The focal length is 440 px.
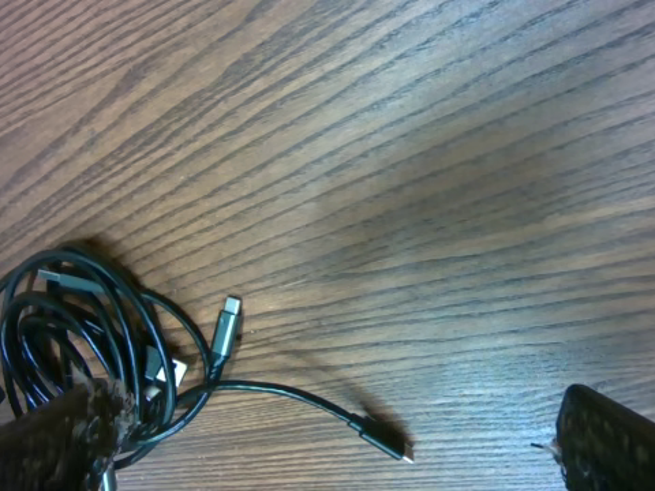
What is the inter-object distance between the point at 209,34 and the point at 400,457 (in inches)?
8.45

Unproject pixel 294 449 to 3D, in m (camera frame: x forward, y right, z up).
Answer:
(0.241, -0.018, -0.111)

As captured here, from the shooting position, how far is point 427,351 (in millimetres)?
201

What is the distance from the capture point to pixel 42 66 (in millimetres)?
223

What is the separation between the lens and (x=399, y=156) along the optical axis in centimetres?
18.1

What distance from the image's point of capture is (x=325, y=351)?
21.8 centimetres

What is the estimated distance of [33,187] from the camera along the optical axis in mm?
247

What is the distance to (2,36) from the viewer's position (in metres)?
0.23

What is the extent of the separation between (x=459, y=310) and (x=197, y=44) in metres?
0.16

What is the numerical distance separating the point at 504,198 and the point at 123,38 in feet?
0.60

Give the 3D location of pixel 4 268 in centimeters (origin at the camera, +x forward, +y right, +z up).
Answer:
(27.1, -19.3, -1.4)

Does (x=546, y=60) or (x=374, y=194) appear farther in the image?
(x=374, y=194)

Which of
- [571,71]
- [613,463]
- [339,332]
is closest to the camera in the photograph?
[613,463]

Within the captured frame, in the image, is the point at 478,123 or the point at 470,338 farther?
the point at 470,338

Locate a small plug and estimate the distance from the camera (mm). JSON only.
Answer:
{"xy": [384, 442], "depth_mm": 213}

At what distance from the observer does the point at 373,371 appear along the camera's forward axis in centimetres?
21.2

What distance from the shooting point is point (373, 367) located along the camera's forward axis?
21.2 centimetres

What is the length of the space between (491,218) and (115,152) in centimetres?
18.2
